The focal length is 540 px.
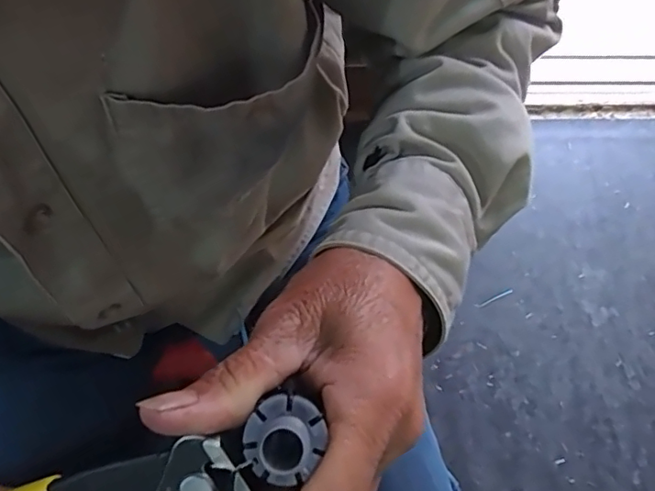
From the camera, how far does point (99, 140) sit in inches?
8.37

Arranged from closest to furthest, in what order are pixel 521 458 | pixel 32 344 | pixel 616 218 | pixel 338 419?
1. pixel 338 419
2. pixel 32 344
3. pixel 521 458
4. pixel 616 218

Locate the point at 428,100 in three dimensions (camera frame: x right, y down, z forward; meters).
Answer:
(0.046, -0.065, 0.244)

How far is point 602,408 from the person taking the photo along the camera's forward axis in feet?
3.22

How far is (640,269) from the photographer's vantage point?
1054 millimetres

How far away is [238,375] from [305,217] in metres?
0.28

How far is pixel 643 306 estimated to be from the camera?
1037 millimetres

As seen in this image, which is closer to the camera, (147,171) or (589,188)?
(147,171)

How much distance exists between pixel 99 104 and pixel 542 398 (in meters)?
0.98

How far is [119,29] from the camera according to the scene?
0.18m

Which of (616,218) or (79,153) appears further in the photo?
(616,218)

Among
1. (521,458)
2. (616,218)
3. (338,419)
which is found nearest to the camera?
(338,419)

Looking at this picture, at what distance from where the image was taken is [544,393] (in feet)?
3.27

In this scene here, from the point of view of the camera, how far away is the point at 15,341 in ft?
1.46

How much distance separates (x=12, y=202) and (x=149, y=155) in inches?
2.14

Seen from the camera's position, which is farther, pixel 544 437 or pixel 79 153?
pixel 544 437

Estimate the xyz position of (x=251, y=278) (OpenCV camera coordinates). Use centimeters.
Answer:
(-5.8, 2.5, 41.3)

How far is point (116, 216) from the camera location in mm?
257

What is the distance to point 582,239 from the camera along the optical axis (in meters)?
1.09

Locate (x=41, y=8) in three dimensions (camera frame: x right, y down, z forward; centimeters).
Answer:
(-8.6, -7.1, 16.2)

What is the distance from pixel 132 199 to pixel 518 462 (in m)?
0.92

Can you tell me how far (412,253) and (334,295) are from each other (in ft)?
0.12
